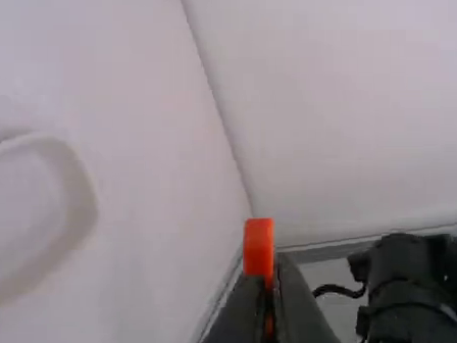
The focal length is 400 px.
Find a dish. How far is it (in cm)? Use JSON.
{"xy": [9, 219], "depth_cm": 42.1}
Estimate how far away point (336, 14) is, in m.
0.85
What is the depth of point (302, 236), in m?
1.03
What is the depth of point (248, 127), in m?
0.98
